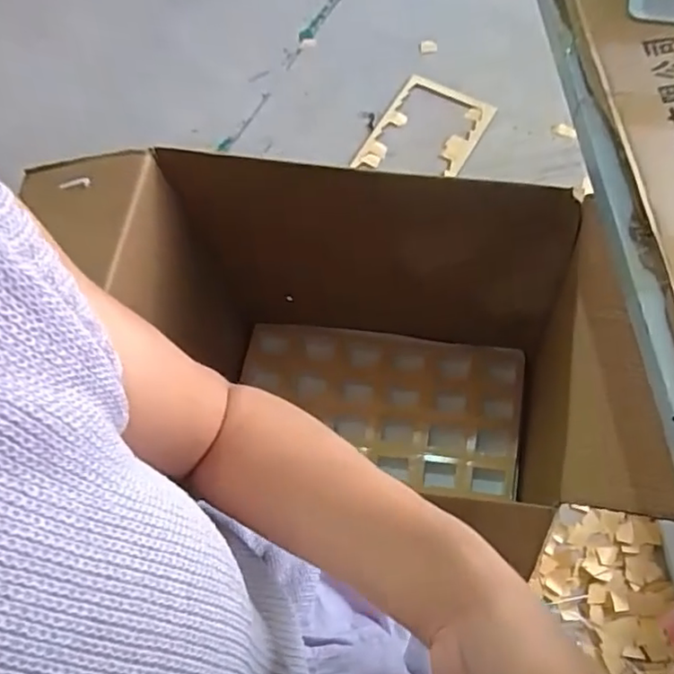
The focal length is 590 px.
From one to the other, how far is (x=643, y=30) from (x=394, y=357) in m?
0.614

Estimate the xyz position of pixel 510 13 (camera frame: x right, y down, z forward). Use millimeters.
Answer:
(408, -709, 1450)

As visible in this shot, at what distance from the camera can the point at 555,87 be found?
4.463ft

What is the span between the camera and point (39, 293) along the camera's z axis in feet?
0.673

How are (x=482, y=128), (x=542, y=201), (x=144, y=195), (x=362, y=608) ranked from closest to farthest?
(x=362, y=608) → (x=542, y=201) → (x=144, y=195) → (x=482, y=128)

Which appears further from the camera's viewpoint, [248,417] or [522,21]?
[522,21]

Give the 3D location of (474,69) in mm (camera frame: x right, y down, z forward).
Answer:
(329, -588, 1449)

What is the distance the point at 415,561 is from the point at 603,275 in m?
0.527

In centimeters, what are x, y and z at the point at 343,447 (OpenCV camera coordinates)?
(0.5, 6.4, 33.1)

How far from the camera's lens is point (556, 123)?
1.332 meters

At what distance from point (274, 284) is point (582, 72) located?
57.4 cm

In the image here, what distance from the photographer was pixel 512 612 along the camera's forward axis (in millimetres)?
201

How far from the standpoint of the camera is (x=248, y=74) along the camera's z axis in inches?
57.66

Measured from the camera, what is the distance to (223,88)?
149.6 cm

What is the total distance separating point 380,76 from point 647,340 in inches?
45.77

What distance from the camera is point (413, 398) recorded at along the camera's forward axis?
1028mm

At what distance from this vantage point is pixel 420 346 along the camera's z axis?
107.1 centimetres

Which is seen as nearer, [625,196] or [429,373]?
[625,196]

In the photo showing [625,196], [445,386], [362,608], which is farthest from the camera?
[445,386]

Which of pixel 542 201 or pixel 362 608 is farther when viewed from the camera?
pixel 542 201

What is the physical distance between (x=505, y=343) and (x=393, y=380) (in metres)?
0.208

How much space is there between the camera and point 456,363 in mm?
1041

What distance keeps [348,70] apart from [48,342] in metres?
1.444
